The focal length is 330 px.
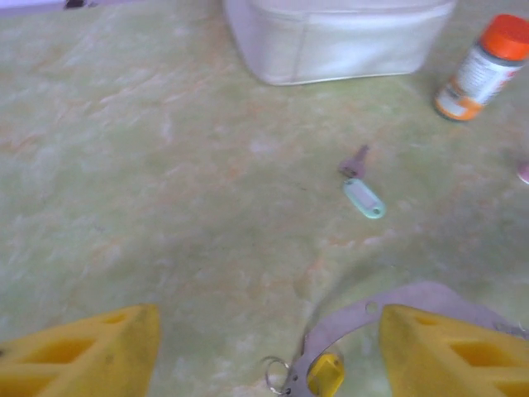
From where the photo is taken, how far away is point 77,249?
0.27m

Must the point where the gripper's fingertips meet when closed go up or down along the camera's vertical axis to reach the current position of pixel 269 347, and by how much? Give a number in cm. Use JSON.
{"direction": "down", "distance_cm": 8.5}

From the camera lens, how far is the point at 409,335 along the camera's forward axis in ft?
0.25

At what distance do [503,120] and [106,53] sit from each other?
1.683ft

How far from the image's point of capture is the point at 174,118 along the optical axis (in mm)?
357

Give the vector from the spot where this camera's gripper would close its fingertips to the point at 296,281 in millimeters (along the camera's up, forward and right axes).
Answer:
(-41, 183, 27)

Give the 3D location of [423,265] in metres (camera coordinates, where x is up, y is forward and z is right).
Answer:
(-0.062, 0.298, 0.147)

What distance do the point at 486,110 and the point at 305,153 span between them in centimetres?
26.6

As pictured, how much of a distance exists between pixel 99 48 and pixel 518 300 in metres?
0.53

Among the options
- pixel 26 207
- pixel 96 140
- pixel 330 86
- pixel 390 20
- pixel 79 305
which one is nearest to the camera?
pixel 79 305

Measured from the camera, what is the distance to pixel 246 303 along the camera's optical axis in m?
0.26

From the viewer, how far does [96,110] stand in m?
0.35

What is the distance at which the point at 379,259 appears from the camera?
0.973 feet

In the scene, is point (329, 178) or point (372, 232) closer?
point (372, 232)

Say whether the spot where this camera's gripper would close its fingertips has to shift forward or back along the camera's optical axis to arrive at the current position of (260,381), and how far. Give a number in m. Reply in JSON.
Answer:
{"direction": "forward", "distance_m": 0.141}

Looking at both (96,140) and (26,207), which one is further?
(96,140)

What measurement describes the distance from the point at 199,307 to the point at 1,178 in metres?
0.22

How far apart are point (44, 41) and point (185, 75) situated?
0.18 m

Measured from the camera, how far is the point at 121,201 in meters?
0.30

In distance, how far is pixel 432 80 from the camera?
443 millimetres

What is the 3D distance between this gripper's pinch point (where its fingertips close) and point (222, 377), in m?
0.17

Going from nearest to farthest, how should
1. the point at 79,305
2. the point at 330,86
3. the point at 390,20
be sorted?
the point at 79,305
the point at 390,20
the point at 330,86

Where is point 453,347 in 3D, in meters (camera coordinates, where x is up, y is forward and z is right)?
(-0.032, 0.069, 0.041)

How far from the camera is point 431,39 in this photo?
40.2 cm

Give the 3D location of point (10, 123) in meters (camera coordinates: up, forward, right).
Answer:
(0.077, 0.330, -0.261)

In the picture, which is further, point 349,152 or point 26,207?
point 349,152

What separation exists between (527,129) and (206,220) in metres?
0.42
